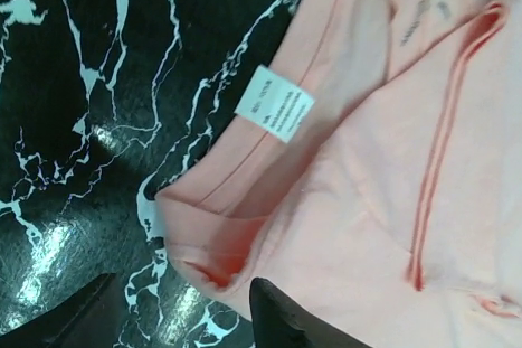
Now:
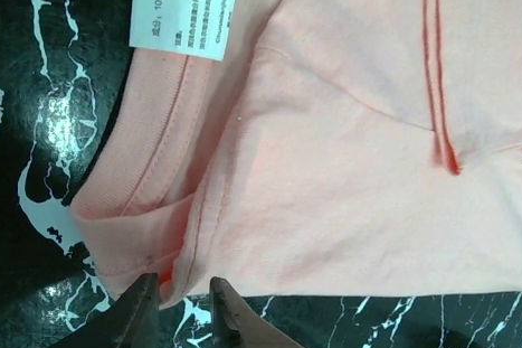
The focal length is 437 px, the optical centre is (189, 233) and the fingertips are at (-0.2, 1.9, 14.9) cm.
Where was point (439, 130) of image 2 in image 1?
[415, 254]
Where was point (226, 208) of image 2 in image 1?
[275, 250]
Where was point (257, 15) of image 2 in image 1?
[319, 124]
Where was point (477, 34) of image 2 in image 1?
[460, 197]
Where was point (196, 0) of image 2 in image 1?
[286, 101]
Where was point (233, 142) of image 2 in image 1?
[293, 205]
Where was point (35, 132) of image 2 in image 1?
[166, 156]
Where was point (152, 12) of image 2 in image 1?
[256, 98]
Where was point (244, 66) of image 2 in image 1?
[304, 154]
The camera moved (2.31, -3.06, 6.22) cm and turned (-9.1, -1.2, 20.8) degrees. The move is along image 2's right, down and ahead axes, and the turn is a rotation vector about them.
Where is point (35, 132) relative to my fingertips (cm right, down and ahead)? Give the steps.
In image 1: (166, 156)
Lens distortion: small
With the camera's turn undone = (166, 156) rotated by (9.1, 1.2, -20.8) degrees = (135, 96)
Parallax in x = 135 - 35 = 100 px
Pixels from centre = 135 - 189 = -54 px
Depth = (focal length × move right - pixels from centre × move ahead) / parallax = (437 × 2.31 - (-54) × 6.22) / 100 = (1009.47 - (-335.88)) / 100 = 1345.35 / 100 = 13.5 cm
Right of the camera = (x - centre x) × depth / focal length = (35 - 189) × 13.5 / 437 = -4.8 cm
Down from the camera = (y - centre y) × depth / focal length = (132 - 233) × 13.5 / 437 = -3.1 cm
From the fingertips = (right, down, depth) - fingertips = (-4.8, -3.1, 13.5) - (-0.2, 1.9, 14.9) = (-4.6, -5.0, -1.4) cm
Between the fingers? no
